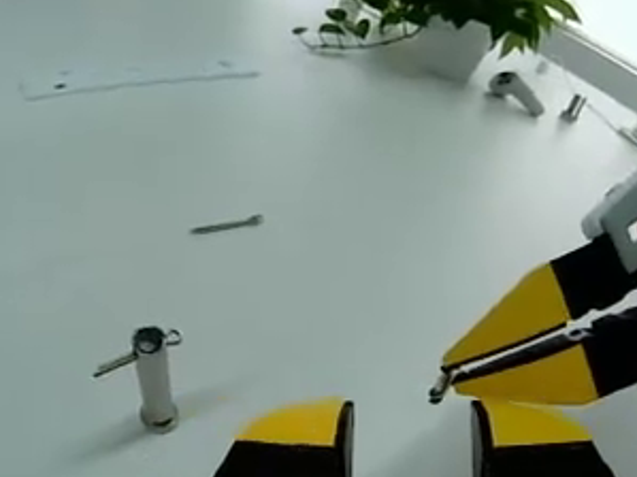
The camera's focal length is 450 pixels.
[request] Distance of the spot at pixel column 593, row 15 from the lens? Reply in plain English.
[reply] The camera is 182.4 cm from the spot at pixel column 593, row 15.
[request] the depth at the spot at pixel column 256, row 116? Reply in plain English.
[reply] 45.1 cm from the camera.
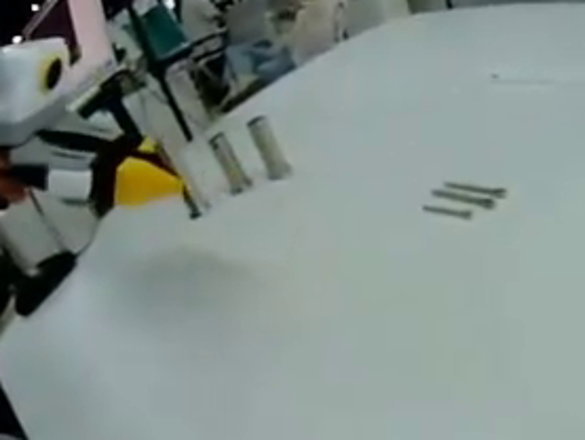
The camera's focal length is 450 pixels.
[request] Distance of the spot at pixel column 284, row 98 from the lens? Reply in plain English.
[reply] The camera is 74.1 cm from the spot at pixel column 284, row 98.
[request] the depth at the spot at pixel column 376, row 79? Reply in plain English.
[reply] 63.2 cm from the camera.
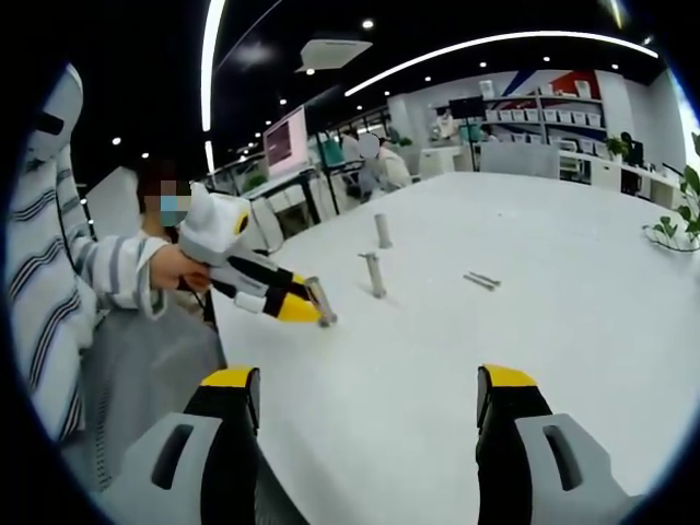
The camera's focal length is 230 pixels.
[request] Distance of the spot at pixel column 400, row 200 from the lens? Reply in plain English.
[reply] The camera is 74.6 cm from the spot at pixel column 400, row 200.
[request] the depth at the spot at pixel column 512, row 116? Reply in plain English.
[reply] 321.8 cm from the camera.
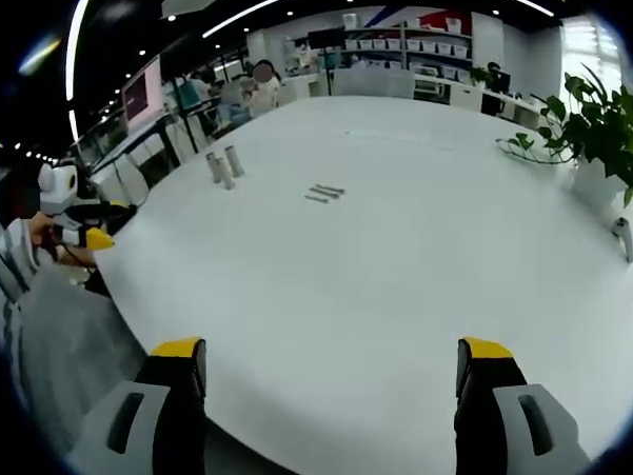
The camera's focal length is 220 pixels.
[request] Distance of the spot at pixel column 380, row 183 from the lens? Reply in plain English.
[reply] The camera is 32.8 cm from the spot at pixel column 380, row 183.
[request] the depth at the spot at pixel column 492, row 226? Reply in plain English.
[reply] 23.0 cm from the camera.
